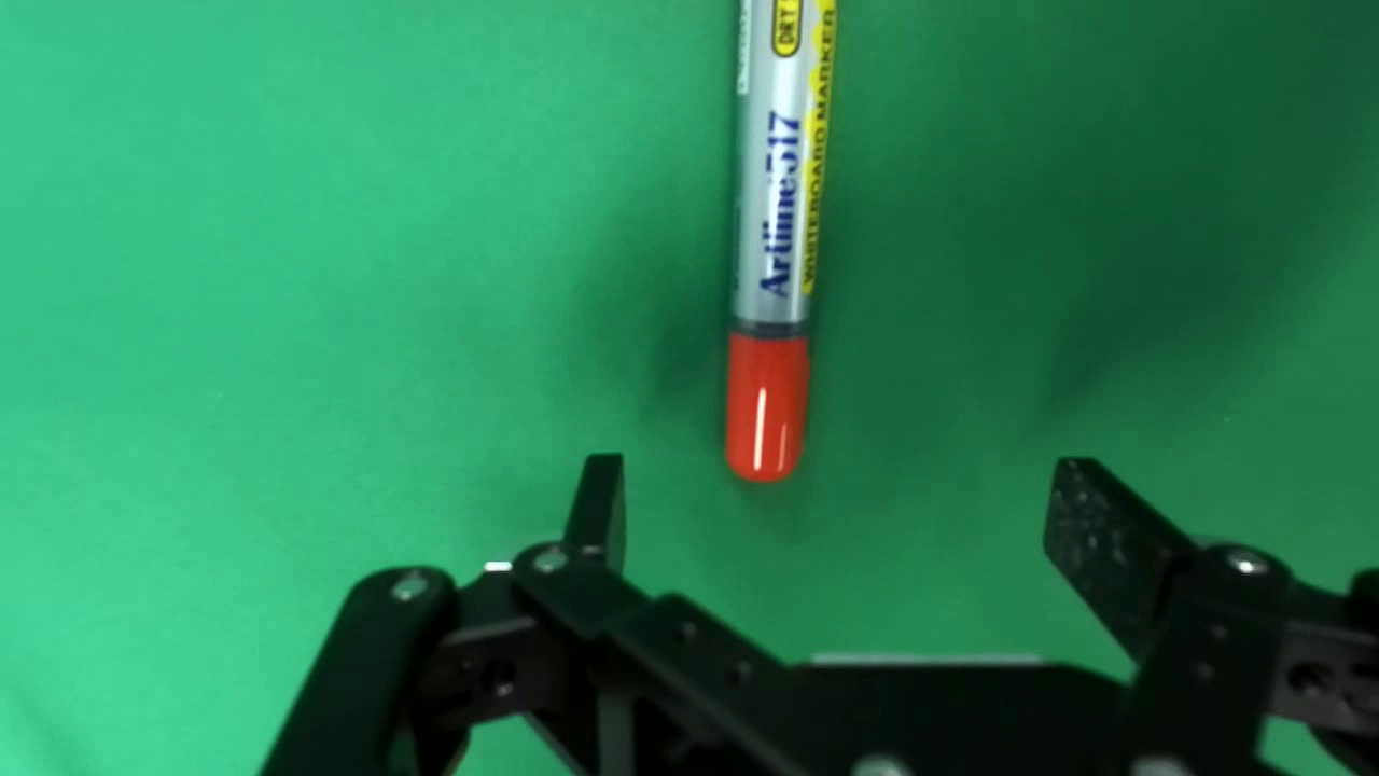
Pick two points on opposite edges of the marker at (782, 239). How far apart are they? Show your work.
Real size ≈ 1.7 cm
Edges: (736, 238), (818, 241)
Size in pixels = √((818 - 736)² + (241 - 238)²) = 82 px
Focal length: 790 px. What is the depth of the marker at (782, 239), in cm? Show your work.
Depth = focal length × real size / size in pixels = 790 × 1.7 / 82 = 16.4 cm
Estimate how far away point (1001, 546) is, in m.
0.204
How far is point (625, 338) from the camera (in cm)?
18.5
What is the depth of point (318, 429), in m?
0.193
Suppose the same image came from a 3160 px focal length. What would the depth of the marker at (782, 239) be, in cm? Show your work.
Depth = focal length × real size / size in pixels = 3160 × 1.7 / 82 = 65.5 cm
